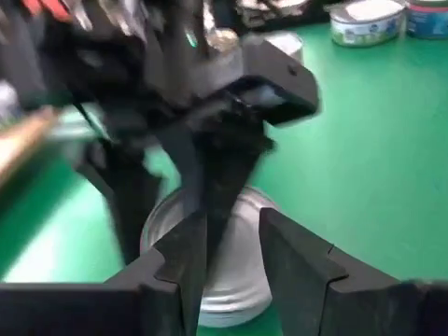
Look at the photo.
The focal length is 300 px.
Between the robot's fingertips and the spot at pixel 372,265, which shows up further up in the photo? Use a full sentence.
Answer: In the photo, the robot's fingertips appear further up.
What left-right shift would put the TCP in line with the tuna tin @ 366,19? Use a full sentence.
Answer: To be in line with the tuna tin @ 366,19, the fingertips should slide 18.0 cm right.
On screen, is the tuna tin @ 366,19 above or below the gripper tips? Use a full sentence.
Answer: The tuna tin @ 366,19 appears above the gripper tips in the frame.
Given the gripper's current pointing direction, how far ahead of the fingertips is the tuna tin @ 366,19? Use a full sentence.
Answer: Projected onto the approach axis, the distance from the fingertips to the tuna tin @ 366,19 comes to 31.0 cm.
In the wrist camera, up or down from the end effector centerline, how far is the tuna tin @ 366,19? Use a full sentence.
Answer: The vertical component of the tuna tin @ 366,19's offset from the gripper axis, in the wrist image, is 10.4 cm up.
